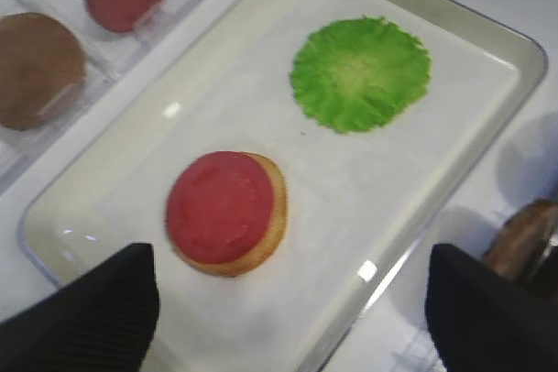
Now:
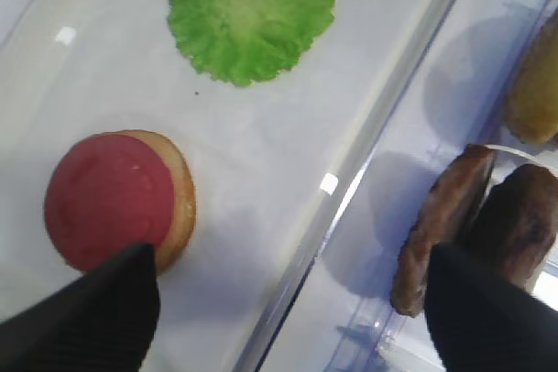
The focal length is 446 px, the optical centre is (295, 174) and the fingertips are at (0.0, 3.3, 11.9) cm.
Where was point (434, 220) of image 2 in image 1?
[505, 247]
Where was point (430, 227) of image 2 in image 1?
[501, 252]
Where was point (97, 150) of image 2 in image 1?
[219, 163]
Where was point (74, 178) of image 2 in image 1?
[196, 182]
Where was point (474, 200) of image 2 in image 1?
[539, 244]
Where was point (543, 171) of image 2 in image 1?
out of view
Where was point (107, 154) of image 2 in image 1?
[226, 167]
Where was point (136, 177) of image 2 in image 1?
[246, 189]
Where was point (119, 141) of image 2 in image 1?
[238, 159]
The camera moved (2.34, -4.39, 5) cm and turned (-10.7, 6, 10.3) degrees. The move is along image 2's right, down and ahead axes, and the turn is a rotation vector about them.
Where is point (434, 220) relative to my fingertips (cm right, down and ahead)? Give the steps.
Same point in image 1: (505, 247)
Lens distortion: small
Without the rotation = (505, 247) rotated by (10.7, -6, -10.3) degrees = (451, 129)
Parallax in y = 129 - 220 = -91 px
Pixels from centre = 129 - 174 = -45 px
Depth = (focal length * move down - pixels from centre * move ahead) / parallax = (446 * (-4.39) - (-45) * 5) / (-91) = (-1957.94 - (-225)) / (-91) = -1732.94 / (-91) = 19.0 cm
Right of the camera = (x - centre x) * depth / focal length = (434 - 295) * 19.0 / 446 = 5.9 cm
Down from the camera = (y - centre y) * depth / focal length = (220 - 174) * 19.0 / 446 = 2.0 cm
From the fingertips = (right, down, depth) - fingertips = (5.9, 2.0, 19.0) - (0.0, 3.3, 11.9) = (5.9, -1.3, 7.1) cm
Between the fingers? no
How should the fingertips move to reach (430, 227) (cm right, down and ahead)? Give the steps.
Same point in image 1: (501, 252)
Lens distortion: small
Without the rotation = (501, 252) rotated by (10.7, -6, -10.3) degrees = (448, 135)
Parallax in y = 135 - 227 = -92 px
Pixels from centre = 135 - 174 = -39 px
Depth = (focal length * move down - pixels from centre * move ahead) / parallax = (446 * (-4.39) - (-39) * 5) / (-92) = (-1957.94 - (-195)) / (-92) = -1762.94 / (-92) = 19.2 cm
Right of the camera = (x - centre x) * depth / focal length = (430 - 295) * 19.2 / 446 = 5.8 cm
Down from the camera = (y - centre y) * depth / focal length = (227 - 174) * 19.2 / 446 = 2.3 cm
From the fingertips = (right, down, depth) - fingertips = (5.8, 2.3, 19.2) - (0.0, 3.3, 11.9) = (5.8, -1.0, 7.3) cm
Between the fingers? no
